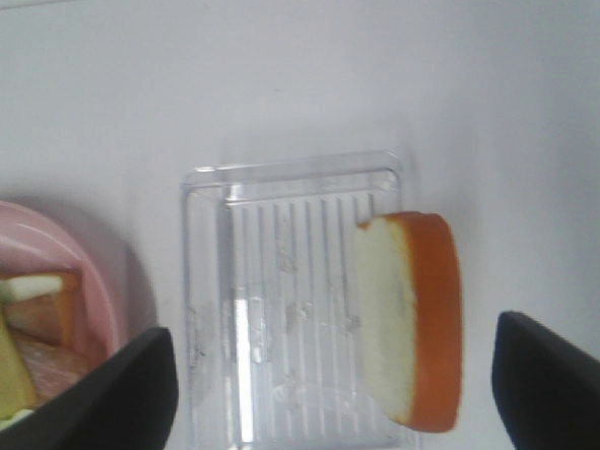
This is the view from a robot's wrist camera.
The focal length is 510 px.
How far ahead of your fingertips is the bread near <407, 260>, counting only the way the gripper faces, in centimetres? 9.6
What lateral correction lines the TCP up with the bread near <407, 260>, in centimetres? right: 3.7
